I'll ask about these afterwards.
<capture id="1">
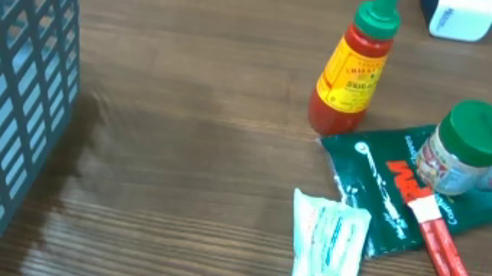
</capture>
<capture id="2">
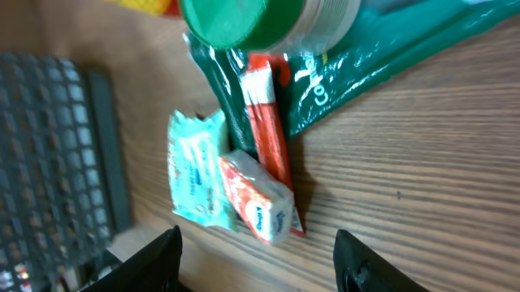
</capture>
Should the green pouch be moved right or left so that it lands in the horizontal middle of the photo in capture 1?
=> Left
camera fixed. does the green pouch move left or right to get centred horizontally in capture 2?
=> Left
